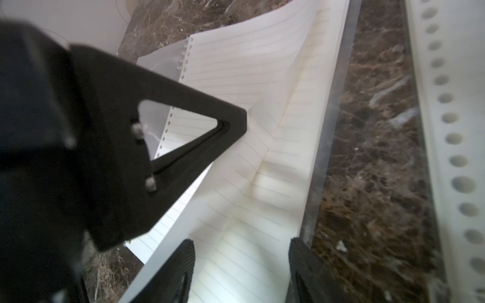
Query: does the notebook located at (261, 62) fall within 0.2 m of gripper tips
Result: yes
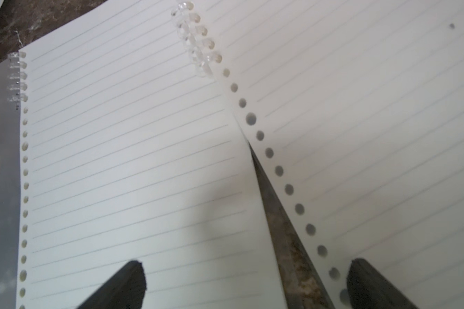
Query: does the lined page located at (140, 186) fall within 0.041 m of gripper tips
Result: no
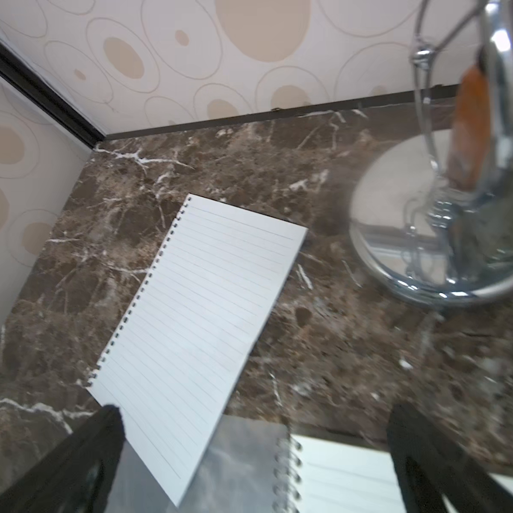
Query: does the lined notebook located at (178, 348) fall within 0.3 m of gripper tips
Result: yes
